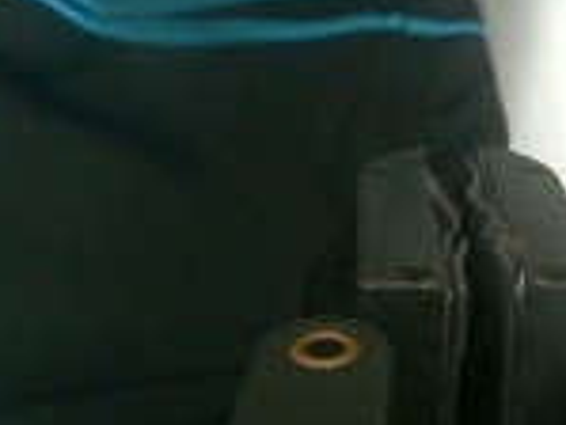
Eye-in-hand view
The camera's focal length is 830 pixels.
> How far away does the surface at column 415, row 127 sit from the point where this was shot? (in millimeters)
That's 140mm.
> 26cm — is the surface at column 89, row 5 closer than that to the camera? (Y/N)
Y
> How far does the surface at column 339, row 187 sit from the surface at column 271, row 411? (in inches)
It comes to 3.0in.
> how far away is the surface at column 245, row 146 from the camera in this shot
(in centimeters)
15.0cm.
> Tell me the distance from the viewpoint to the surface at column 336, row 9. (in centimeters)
Maybe 16.0cm.
